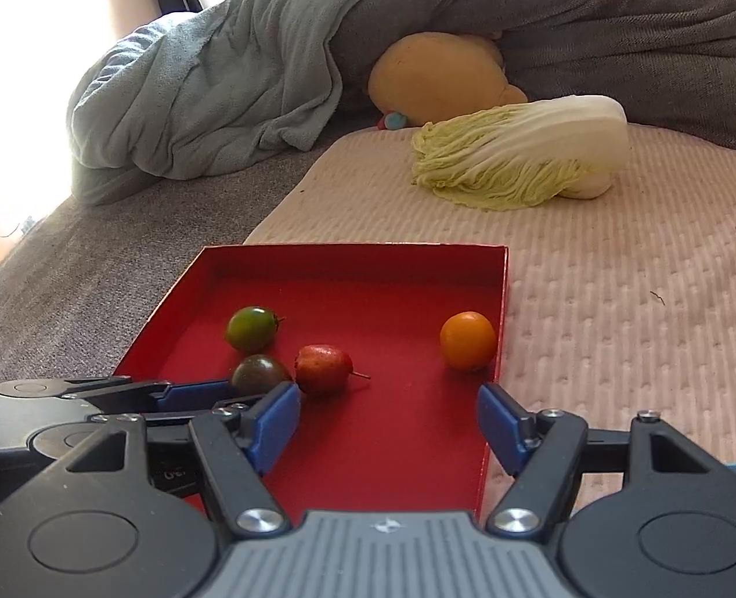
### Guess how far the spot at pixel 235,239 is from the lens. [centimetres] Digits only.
41.4

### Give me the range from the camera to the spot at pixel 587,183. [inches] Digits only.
12.2

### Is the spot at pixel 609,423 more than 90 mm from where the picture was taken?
Yes.

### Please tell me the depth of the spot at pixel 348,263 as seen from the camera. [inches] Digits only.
12.1

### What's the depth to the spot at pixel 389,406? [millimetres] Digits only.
236

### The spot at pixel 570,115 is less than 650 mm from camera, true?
Yes.

